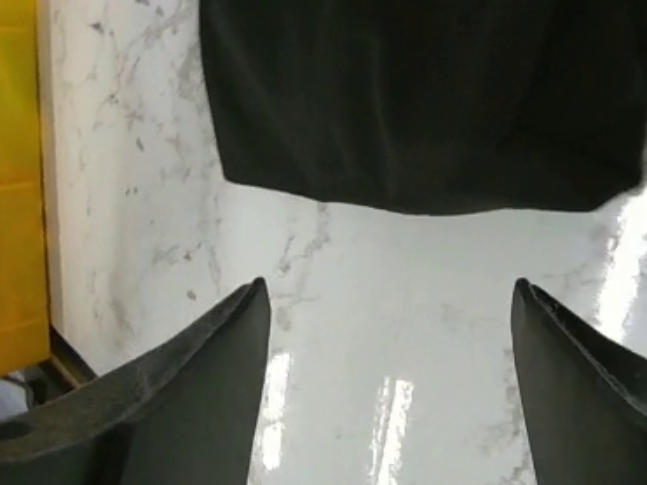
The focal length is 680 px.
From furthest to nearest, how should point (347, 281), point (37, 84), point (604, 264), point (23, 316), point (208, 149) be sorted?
point (23, 316), point (37, 84), point (208, 149), point (347, 281), point (604, 264)

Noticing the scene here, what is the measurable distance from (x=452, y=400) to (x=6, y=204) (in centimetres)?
42.6

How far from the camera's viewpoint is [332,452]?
1.197 ft

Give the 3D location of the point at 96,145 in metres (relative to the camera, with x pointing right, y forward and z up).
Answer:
(-0.161, 0.506, 0.070)

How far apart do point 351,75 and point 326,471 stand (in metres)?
0.222

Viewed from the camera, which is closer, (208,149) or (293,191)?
(293,191)

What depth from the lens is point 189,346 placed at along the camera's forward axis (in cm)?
11.0

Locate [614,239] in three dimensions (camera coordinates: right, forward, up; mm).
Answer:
(99, 222, 1)

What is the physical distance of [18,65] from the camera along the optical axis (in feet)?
1.784

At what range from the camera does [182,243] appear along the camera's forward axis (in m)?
0.440

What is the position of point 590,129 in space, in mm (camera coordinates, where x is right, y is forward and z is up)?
(79, 193, 33)

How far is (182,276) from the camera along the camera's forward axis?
0.448 metres

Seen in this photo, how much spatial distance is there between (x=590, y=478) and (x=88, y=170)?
0.491m

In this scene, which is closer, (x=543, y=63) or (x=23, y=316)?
(x=543, y=63)

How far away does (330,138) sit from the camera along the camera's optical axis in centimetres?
27.1

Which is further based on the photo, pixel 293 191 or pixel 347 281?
pixel 347 281

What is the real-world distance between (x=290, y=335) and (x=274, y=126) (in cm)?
12.5

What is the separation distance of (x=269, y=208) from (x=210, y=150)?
5.9 cm

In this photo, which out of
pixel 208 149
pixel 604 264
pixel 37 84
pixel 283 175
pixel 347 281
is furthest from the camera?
pixel 37 84

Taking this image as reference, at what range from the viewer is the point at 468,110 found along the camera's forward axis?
0.676 ft

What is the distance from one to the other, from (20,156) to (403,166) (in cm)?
44.2

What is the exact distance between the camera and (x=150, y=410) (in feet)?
0.280

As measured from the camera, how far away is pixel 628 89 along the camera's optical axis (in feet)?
0.596
